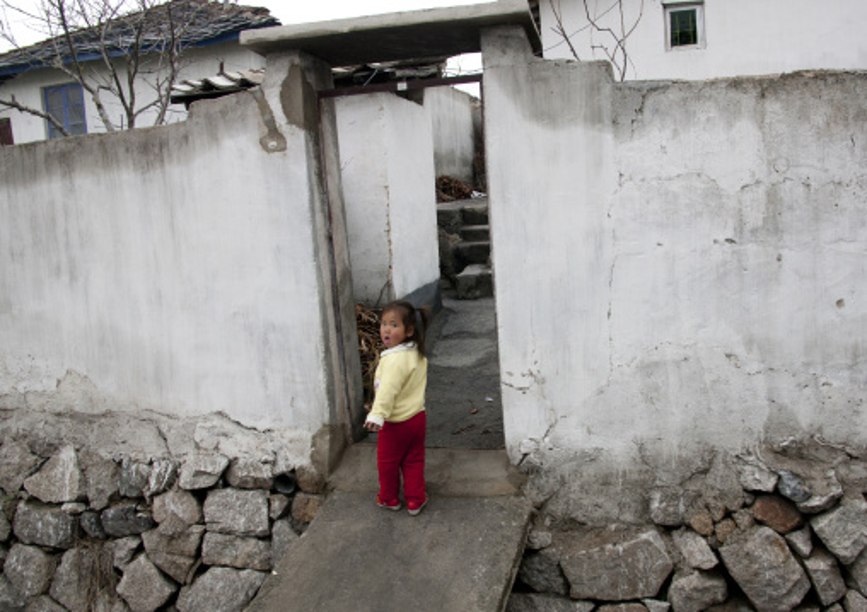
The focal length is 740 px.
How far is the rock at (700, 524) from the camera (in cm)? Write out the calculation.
Edges: (702, 509), (702, 535)
Real span ≈ 13.3 cm
Span in pixels = 535 - 509 = 26 px
Depth = focal length · real span / span in pixels = 740 · 13.3 / 26 = 378.5 cm
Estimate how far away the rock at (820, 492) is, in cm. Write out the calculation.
Edges: (797, 508), (840, 482)
Real span ≈ 23.3 cm
Span in pixels = √((840 - 797)² + (508 - 482)²) = 50 px
Depth = focal length · real span / span in pixels = 740 · 23.3 / 50 = 344.8 cm
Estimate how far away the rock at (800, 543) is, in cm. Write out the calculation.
Edges: (795, 530), (807, 557)
Real span ≈ 14.2 cm
Span in pixels = √((807 - 795)² + (557 - 530)²) = 30 px
Depth = focal length · real span / span in pixels = 740 · 14.2 / 30 = 350.3 cm
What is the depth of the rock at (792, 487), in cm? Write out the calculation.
Edges: (777, 473), (811, 496)
Real span ≈ 19.3 cm
Span in pixels = √((811 - 777)² + (496 - 473)²) = 41 px
Depth = focal length · real span / span in pixels = 740 · 19.3 / 41 = 348.3 cm
